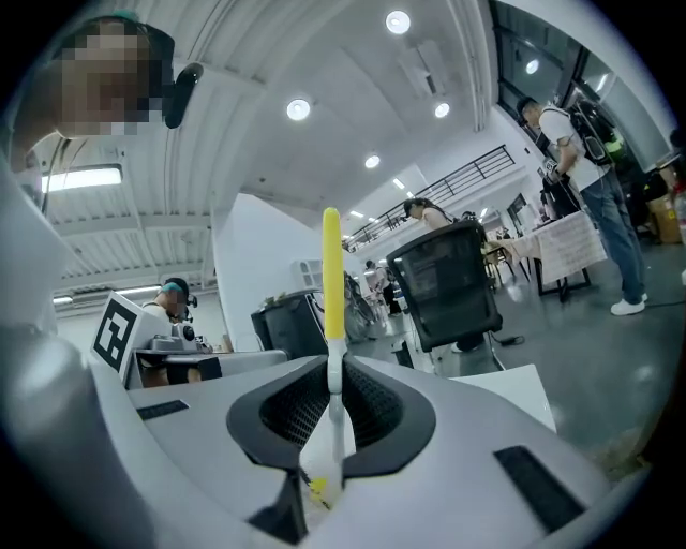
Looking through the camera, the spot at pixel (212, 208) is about 1.7 meters away.
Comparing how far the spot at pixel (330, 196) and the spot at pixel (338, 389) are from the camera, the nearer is the spot at pixel (338, 389).
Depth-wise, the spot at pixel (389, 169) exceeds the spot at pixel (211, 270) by 2.1 meters.
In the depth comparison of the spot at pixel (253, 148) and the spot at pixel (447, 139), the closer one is the spot at pixel (253, 148).
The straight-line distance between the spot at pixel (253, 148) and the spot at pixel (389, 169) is 5.4 meters.
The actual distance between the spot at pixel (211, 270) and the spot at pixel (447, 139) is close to 8.0 meters.
